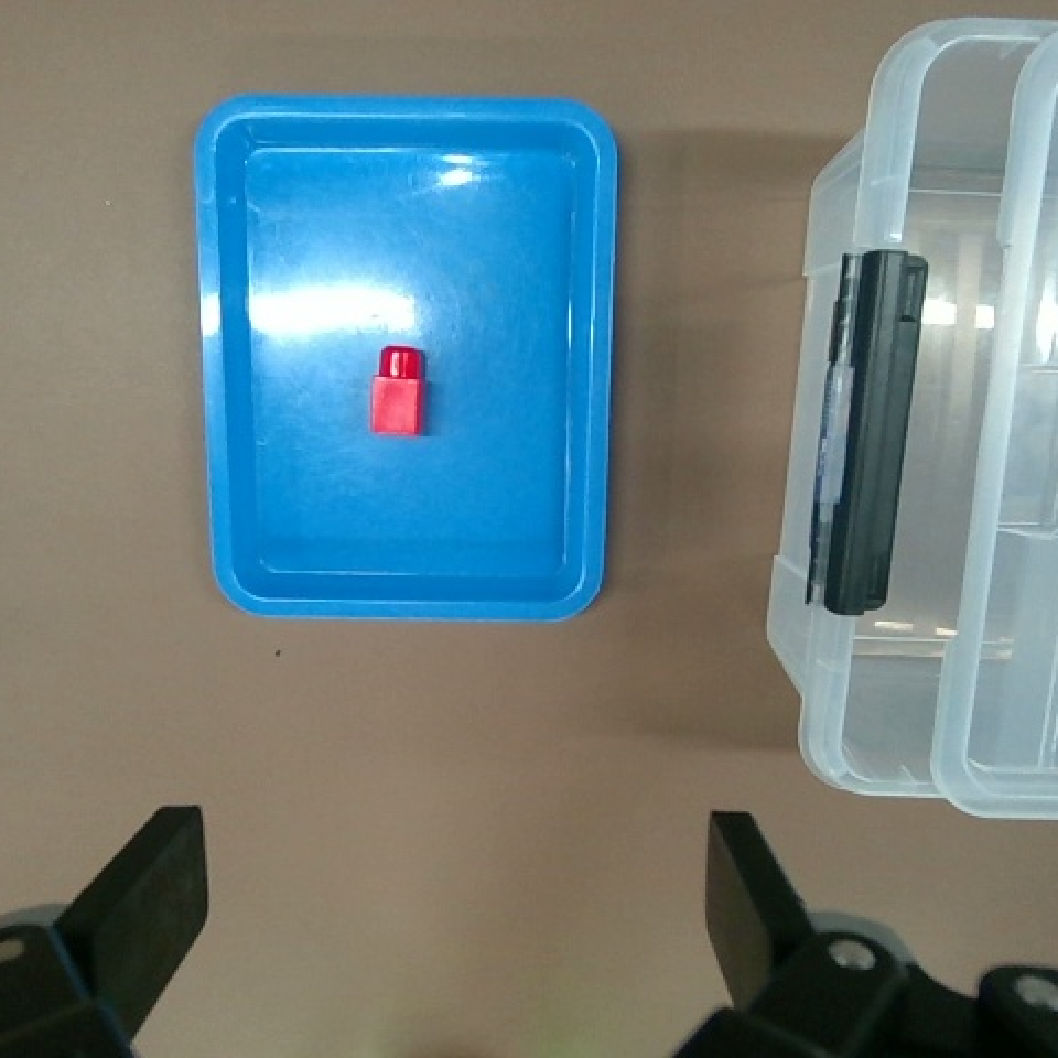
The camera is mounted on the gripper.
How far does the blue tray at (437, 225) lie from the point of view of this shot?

0.560 meters.

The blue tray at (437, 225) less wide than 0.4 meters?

Yep.

